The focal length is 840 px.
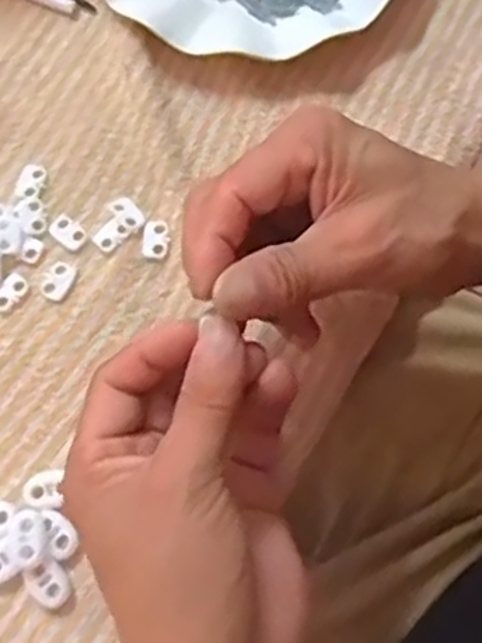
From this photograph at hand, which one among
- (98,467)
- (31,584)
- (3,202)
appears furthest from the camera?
(3,202)

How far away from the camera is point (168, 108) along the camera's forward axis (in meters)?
0.418

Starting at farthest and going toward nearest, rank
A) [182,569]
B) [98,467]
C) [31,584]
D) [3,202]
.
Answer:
1. [3,202]
2. [31,584]
3. [98,467]
4. [182,569]

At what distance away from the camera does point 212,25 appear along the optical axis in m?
0.426

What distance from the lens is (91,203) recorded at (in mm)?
409

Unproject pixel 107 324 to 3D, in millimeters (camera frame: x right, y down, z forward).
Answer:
(-62, 1, 394)

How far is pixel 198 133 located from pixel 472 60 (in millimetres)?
147

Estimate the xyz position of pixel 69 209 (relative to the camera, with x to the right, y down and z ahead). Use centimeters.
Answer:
(-8.4, -5.5, 40.7)

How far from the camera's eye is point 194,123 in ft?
1.394

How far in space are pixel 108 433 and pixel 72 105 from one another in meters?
0.191

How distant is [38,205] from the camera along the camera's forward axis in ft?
1.335

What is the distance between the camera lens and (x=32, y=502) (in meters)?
0.369

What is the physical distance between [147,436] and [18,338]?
100mm

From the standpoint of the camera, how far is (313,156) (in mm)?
308

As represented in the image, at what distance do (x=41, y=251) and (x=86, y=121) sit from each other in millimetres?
76

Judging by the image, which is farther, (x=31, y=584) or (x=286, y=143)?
(x=31, y=584)

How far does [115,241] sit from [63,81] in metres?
0.098

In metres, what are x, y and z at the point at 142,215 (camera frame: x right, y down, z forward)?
(-0.048, -0.052, 0.407)

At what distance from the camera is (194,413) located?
29.6 centimetres

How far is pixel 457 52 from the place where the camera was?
426 millimetres

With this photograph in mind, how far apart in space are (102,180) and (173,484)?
0.594 ft

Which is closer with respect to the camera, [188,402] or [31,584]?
[188,402]

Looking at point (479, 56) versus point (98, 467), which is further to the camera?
point (479, 56)
